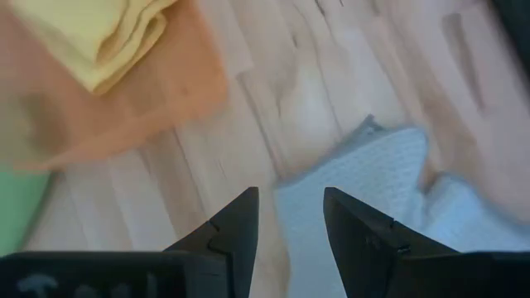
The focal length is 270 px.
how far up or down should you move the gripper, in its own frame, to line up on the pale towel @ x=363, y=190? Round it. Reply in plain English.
Go 6 cm down.
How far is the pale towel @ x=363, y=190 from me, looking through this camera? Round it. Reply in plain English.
Close to 23 cm.
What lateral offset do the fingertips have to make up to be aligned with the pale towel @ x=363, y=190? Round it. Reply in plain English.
Maybe 7 cm right.
